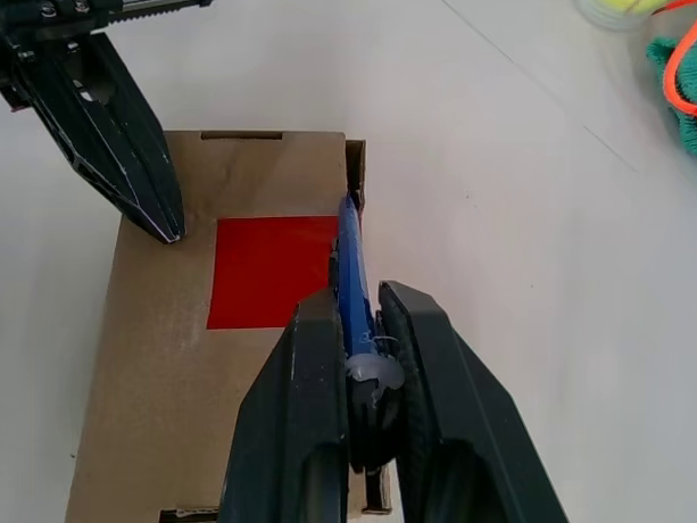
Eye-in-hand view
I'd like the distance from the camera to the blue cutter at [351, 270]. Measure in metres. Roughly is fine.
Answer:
~0.10 m
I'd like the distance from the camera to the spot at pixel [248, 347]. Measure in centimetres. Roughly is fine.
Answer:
~15 cm
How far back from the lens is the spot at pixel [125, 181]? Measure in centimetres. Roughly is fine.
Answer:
~15 cm
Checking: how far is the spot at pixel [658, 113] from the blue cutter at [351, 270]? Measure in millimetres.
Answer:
~312 mm
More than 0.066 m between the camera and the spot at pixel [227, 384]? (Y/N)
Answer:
Y
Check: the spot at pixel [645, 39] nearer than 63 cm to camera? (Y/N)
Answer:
Y
